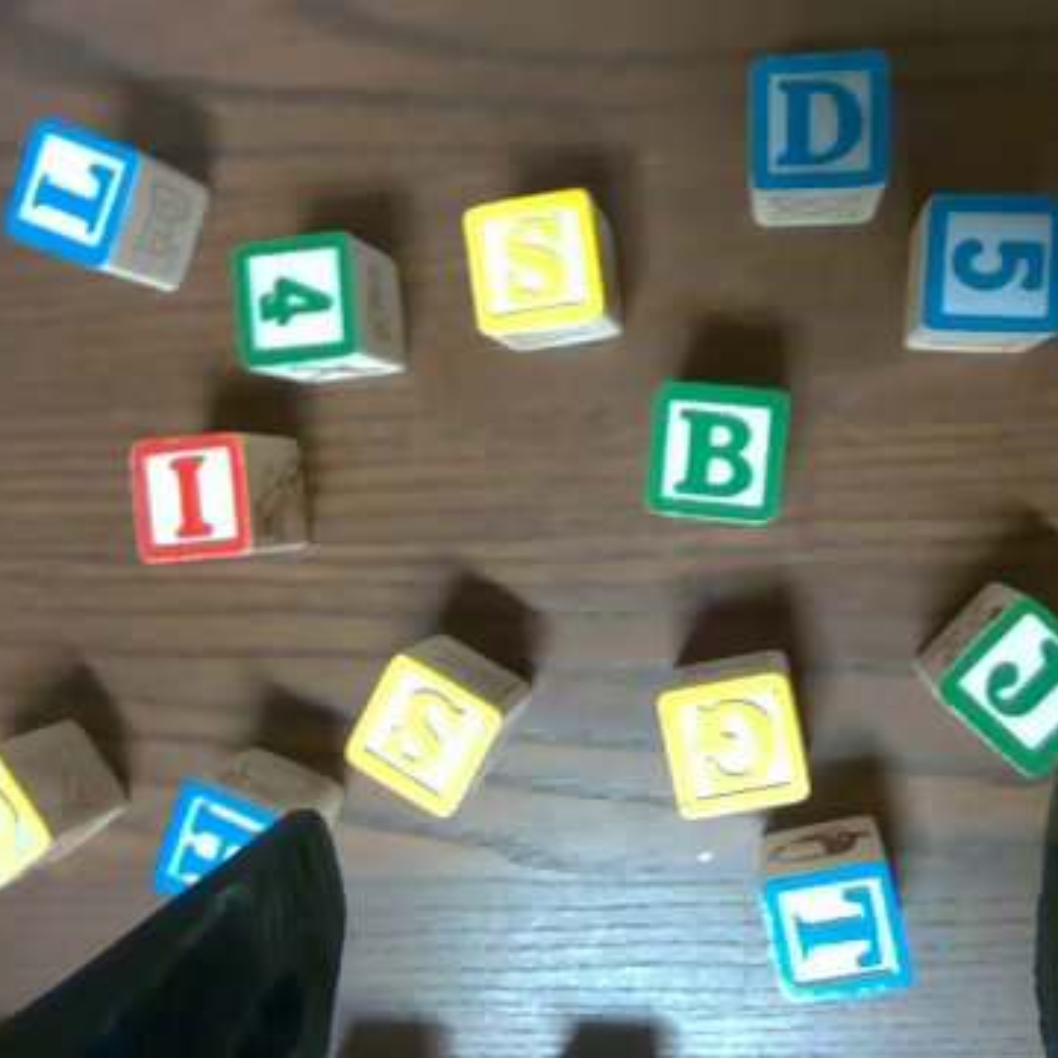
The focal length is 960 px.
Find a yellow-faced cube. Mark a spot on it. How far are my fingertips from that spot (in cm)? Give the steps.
Where the fingertips would meet: at (661, 875), depth ≈ 9.5 cm
Yellow-faced cube: at (727, 709), depth ≈ 21.7 cm
Forward = object depth - fingertip depth = 21.7 - 9.5 = 12.2 cm
Right of the fingertips ≈ 1.5 cm
Down from the fingertips ≈ 0.7 cm
Total distance = √(forward² + right² + down²) = √(12.2² + 1.5² + 0.7²) = 12.3 cm
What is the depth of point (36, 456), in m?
0.269
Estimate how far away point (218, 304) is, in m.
0.261
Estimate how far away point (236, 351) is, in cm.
26.1
